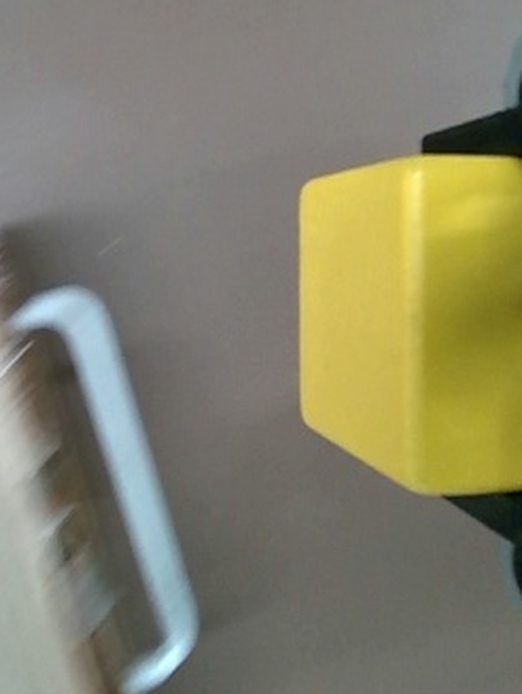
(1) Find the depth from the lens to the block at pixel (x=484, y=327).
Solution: 131 millimetres.
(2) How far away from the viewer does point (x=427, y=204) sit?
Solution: 127 millimetres.
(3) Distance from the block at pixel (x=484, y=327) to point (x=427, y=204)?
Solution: 21 millimetres.
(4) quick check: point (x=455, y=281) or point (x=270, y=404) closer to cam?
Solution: Point (x=455, y=281).
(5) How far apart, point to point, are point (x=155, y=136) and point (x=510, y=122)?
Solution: 411 millimetres.
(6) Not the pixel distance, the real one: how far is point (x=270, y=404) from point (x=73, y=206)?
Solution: 175 millimetres.
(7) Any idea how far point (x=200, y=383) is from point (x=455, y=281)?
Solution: 395 millimetres.
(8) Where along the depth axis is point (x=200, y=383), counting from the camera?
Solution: 517 millimetres.
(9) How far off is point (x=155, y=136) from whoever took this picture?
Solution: 510 millimetres.
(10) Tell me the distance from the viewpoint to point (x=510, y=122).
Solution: 125 millimetres.
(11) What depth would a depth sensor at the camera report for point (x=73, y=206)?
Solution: 498 millimetres.
